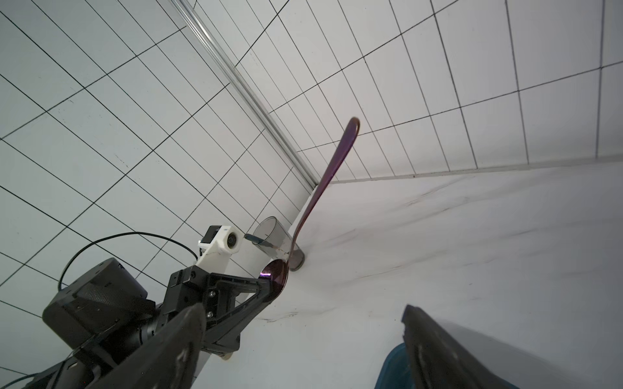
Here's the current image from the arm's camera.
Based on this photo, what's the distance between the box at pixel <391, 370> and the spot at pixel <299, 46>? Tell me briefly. Just about 58.0 centimeters.
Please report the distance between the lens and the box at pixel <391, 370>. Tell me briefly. About 27.1 centimeters from the camera.
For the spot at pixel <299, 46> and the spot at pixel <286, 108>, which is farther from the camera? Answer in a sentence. My answer is the spot at pixel <286, 108>.
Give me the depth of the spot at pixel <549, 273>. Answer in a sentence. It's roughly 28.7 centimeters from the lens.
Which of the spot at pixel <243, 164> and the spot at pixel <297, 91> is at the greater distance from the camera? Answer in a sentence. The spot at pixel <243, 164> is more distant.
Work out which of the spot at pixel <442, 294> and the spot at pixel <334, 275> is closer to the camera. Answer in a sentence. The spot at pixel <442, 294> is closer to the camera.
